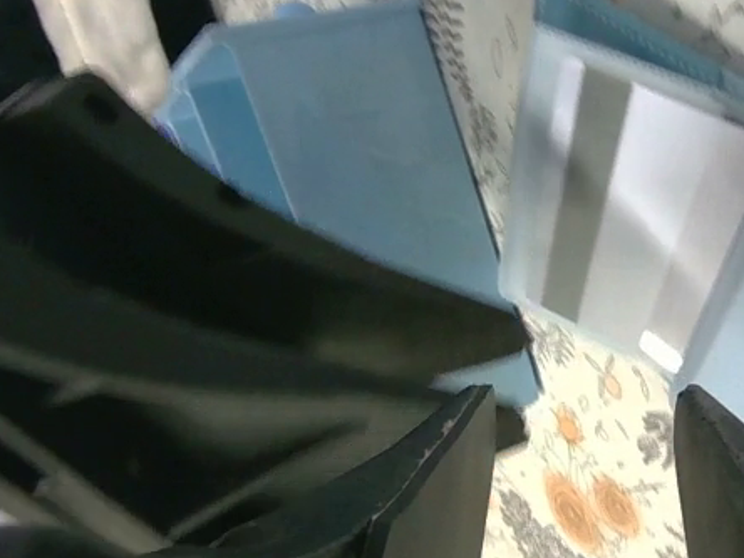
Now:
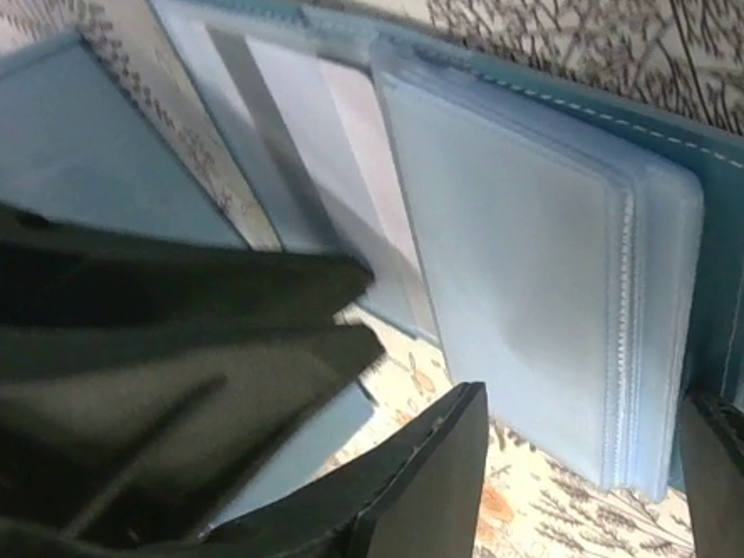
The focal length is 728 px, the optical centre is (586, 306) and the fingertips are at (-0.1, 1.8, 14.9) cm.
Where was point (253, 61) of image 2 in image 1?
[625, 106]
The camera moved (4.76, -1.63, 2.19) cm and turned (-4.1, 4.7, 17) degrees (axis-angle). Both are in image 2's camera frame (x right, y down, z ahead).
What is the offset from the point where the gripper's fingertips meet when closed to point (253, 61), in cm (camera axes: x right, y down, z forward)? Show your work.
Same point in image 1: (625, 106)
Lens distortion: small
Without the rotation = (625, 106) rotated by (4.1, -4.7, -17) degrees = (497, 55)
Parallax in x = 497 - 253 = 244 px
Pixels from centre = 497 - 586 = -89 px
Depth = (focal length * move right - pixels from centre * move ahead) / parallax = (728 * 4.76 - (-89) * 2.19) / 244 = (3465.28 - (-194.91)) / 244 = 3660.19 / 244 = 15.0 cm
Right of the camera = (x - centre x) * depth / focal length = (253 - 586) * 15.0 / 728 = -6.9 cm
Down from the camera = (y - centre y) * depth / focal length = (61 - 306) * 15.0 / 728 = -5.0 cm
From the fingertips = (right, down, depth) - fingertips = (-6.9, -5.0, 15.0) - (-0.1, 1.8, 14.9) = (-6.8, -6.8, 0.1) cm
Between the fingers? no
